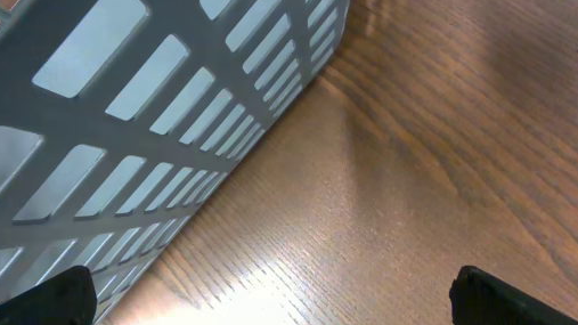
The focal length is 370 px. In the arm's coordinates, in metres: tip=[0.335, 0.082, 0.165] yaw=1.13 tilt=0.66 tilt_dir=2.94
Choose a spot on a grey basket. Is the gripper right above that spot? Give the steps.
Grey basket: at (90, 105)
Going straight down, the gripper lands at: (310, 250)
Offset right in the picture ≈ -0.035 m
Offset up in the picture ≈ 0.042 m
Picture right, in the arm's axes = (cos(yaw), sin(yaw)) = (cos(1.13), sin(1.13)) = (0.427, 0.904)
Picture up, in the arm's axes = (-sin(yaw), cos(yaw)) = (-0.904, 0.427)
Move = offset right × picture right + offset up × picture up = -0.035 × (0.427, 0.904) + 0.042 × (-0.904, 0.427) = (-0.053, -0.014) m
New position = tip + move = (0.335, 0.082) + (-0.053, -0.014) = (0.282, 0.068) m
Length of the move = √((-0.053)² + (-0.014)²) = 0.055 m
Lined up (within 0.02 m)? 0.055 ≥ 0.02, so no
